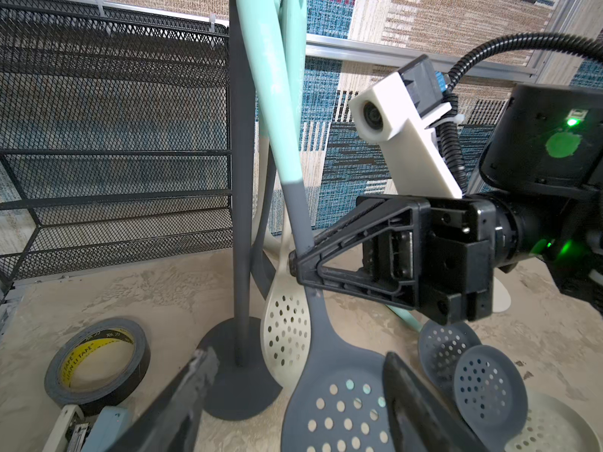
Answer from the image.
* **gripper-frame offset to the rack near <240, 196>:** 5.0 cm left, 0.5 cm up, 14.5 cm forward
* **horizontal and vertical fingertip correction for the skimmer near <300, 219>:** 0.2 cm right, 2.0 cm up
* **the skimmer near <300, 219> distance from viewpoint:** 15.2 cm
